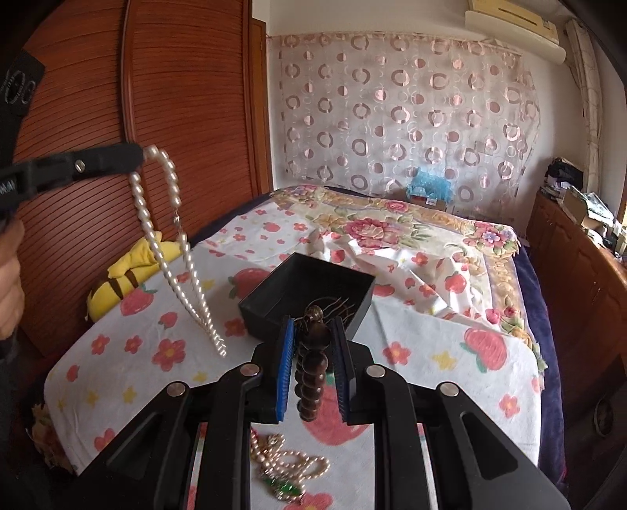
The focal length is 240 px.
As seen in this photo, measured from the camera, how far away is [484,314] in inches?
24.33

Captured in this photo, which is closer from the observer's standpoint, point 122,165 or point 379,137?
point 122,165

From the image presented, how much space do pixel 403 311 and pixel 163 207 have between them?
37.53 inches

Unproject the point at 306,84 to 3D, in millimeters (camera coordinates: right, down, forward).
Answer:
(-58, -1584, 1692)

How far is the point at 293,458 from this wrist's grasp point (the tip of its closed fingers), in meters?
0.157

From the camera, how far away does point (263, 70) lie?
165.8 cm

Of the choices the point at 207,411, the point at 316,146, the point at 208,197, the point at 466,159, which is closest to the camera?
the point at 207,411

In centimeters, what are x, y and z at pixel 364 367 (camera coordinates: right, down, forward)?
(1.9, 3.8, 8.4)

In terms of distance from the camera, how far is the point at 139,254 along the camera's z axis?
0.559 metres

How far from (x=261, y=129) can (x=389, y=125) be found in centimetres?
115.5

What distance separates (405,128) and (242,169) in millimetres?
1322

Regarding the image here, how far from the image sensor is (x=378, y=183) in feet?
6.483

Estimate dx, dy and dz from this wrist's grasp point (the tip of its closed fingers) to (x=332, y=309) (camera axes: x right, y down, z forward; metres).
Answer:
(0.025, 0.023, 0.189)

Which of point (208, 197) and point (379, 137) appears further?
point (379, 137)

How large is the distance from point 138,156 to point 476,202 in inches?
84.36

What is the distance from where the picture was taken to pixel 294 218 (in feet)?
3.817

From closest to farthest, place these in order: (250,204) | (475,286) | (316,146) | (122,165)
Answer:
1. (122,165)
2. (475,286)
3. (250,204)
4. (316,146)

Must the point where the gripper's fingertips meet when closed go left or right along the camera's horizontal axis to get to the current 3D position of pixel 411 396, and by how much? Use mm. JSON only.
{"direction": "right", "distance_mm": 32}

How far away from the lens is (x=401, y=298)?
703mm

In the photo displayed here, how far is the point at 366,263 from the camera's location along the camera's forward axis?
2.803 ft

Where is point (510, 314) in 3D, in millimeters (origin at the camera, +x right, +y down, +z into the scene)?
(695, 174, 622)

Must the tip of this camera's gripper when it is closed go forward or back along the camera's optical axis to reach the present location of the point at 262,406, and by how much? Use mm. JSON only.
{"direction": "back", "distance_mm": 63}

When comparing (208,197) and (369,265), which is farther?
(208,197)

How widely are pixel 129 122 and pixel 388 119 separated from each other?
5.842 ft

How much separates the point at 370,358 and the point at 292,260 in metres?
0.277

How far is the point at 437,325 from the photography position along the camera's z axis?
30.3 centimetres

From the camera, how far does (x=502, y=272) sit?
806 millimetres
